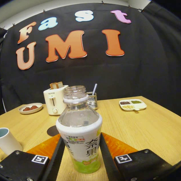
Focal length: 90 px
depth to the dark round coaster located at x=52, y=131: 31.6 cm
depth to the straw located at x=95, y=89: 59.2 cm
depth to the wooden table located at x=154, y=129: 25.2 cm
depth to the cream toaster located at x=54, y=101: 45.6 cm
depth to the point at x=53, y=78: 71.3 cm
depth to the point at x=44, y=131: 30.4 cm
